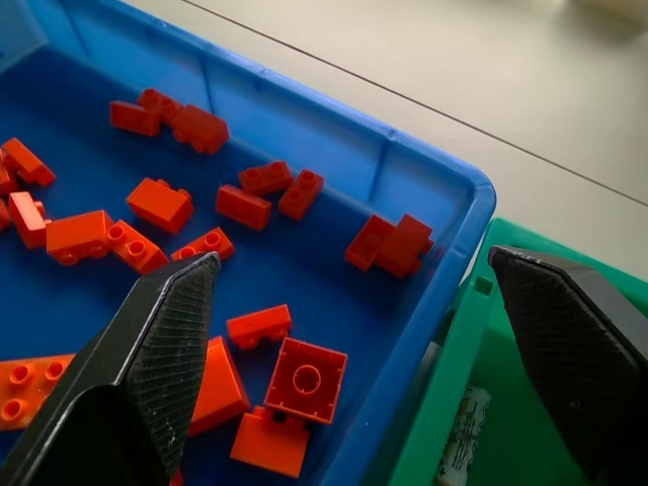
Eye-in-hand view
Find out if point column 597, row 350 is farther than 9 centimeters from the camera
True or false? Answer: False
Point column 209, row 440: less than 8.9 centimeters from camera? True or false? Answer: False
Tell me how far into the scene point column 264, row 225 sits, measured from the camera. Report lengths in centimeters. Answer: ~23.8 centimeters
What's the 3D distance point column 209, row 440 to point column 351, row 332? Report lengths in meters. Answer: ~0.085 meters
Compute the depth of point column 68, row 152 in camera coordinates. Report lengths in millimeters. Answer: ~258 millimeters
